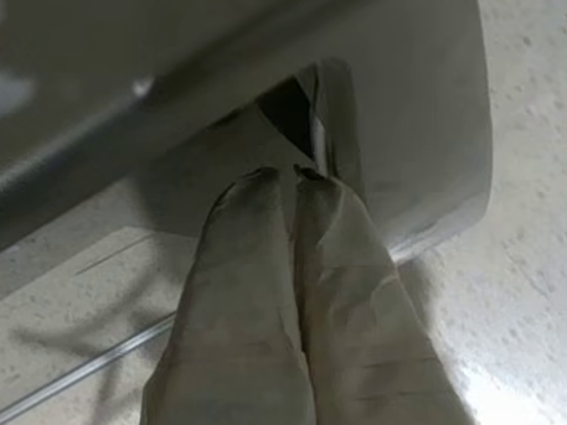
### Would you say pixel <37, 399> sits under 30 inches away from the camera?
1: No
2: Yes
2

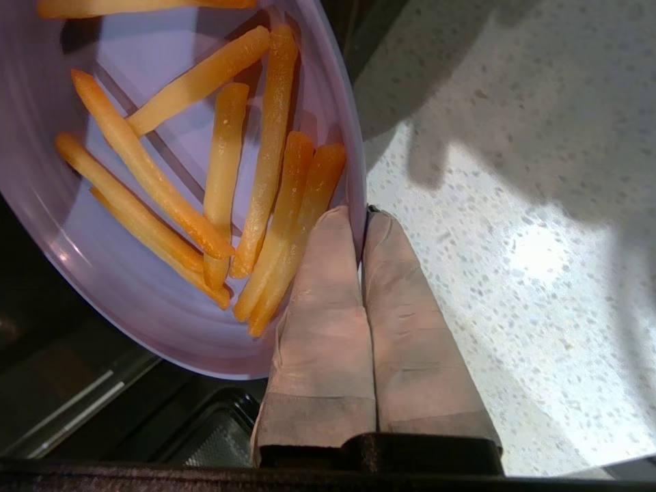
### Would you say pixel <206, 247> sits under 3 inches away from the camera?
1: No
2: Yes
1

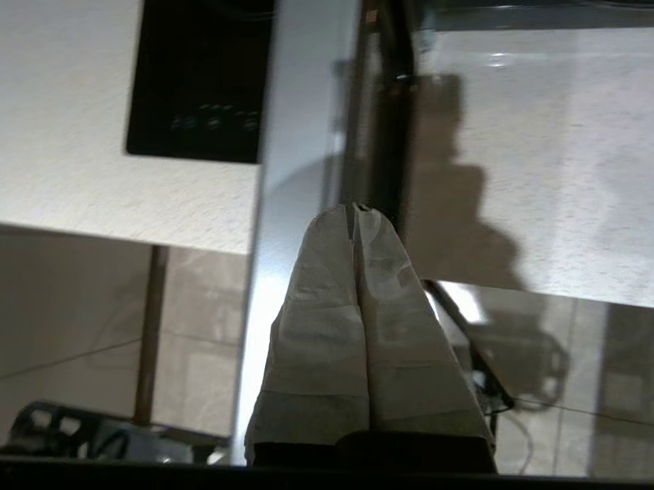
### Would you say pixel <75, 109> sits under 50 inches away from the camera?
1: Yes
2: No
1

